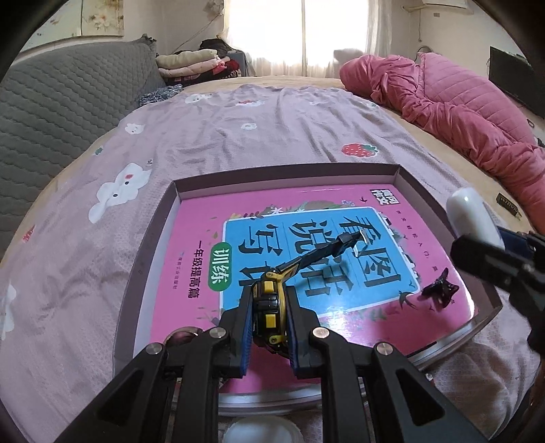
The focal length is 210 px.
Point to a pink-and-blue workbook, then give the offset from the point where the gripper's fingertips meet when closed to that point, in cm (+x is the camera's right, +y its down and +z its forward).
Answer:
[309,284], offset (3.1, 0.1, 2.8)

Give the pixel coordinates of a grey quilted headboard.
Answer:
(61, 99)

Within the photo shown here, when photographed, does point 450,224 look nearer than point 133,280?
No

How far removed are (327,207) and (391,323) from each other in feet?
0.454

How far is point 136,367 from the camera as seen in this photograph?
0.053m

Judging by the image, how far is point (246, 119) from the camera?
432 millimetres

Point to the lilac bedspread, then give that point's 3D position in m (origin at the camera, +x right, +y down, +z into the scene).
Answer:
[238,136], at (-0.062, -0.199, 0.370)

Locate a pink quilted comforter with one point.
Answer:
[459, 112]

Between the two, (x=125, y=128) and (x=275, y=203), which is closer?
(x=275, y=203)

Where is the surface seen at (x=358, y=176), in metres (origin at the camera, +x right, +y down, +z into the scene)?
(0.114, -0.081, 0.246)

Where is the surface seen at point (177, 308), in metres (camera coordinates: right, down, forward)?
(-0.073, 0.056, 0.147)

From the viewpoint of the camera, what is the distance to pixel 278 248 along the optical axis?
0.186m

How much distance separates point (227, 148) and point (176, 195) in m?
0.157

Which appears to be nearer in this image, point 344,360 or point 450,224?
point 344,360

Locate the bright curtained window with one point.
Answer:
[306, 34]

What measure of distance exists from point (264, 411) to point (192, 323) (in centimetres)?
8.5

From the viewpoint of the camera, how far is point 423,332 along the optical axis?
0.120m

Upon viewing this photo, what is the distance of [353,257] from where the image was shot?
0.573 ft

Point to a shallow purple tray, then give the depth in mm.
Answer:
[146, 258], 160 mm

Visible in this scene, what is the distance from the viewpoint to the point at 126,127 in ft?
1.495

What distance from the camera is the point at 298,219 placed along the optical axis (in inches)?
8.29

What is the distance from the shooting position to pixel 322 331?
79 millimetres

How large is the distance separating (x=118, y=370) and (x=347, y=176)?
30.1 cm
